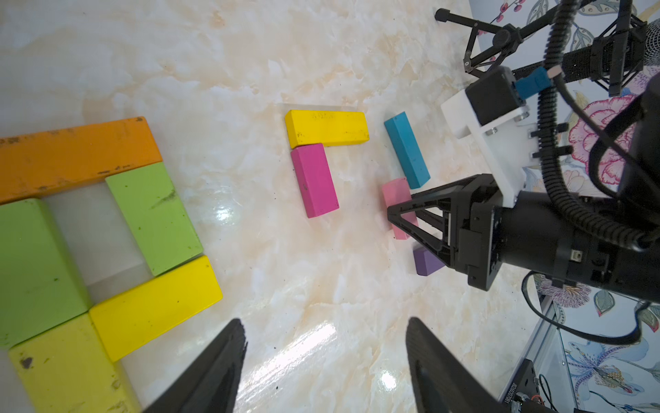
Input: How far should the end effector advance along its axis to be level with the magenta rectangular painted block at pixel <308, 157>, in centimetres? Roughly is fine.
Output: 14 cm.
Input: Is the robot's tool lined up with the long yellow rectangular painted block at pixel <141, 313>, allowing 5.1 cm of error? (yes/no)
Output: No.
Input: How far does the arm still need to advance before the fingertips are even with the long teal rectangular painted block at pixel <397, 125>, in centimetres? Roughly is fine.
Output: 23 cm.
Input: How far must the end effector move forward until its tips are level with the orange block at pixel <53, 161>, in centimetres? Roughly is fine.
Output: 5 cm.
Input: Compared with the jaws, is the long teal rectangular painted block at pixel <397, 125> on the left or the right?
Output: Right.
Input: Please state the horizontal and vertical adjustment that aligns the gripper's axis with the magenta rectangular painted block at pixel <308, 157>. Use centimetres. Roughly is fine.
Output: Left: 2 cm, then up: 3 cm.
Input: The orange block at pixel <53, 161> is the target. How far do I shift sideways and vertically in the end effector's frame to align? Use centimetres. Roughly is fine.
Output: Left: 14 cm, then up: 5 cm.
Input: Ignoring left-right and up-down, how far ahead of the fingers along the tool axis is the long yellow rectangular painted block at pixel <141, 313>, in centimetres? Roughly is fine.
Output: 3 cm.
